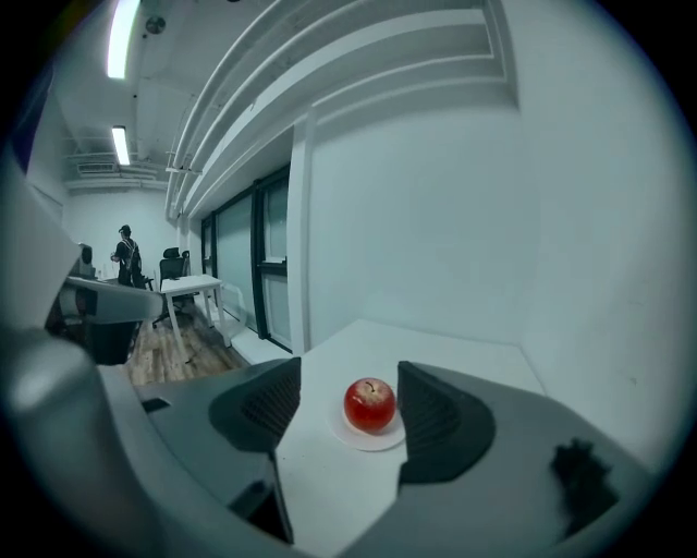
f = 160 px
[request] how far away is the point at (x=374, y=238) from the glossy red apple at (x=371, y=404)
[reply] approx 54.8 cm
[request] Could you check which is nearer to the camera, the point at (x=374, y=238) or the glossy red apple at (x=371, y=404)?
[reply] Should be the glossy red apple at (x=371, y=404).
[request] Say the depth of the point at (x=280, y=331).
[reply] Estimated at 163.7 cm.
[request] Please determine how far apart the point at (x=490, y=230) and the point at (x=328, y=168) are.
[reply] 71.9 cm
[request] Compute the depth of the point at (x=270, y=306) in camera coordinates.
[reply] Approximately 165.4 cm.
[request] quick q: the point at (x=281, y=202) farther from cam than the point at (x=308, y=265)?
[reply] yes
[request] is the point at (x=490, y=230) closer than 20 cm to the camera
[reply] no
[request] How far is the point at (x=270, y=306) away from the point at (x=308, y=265)?
[reply] About 110.8 cm.
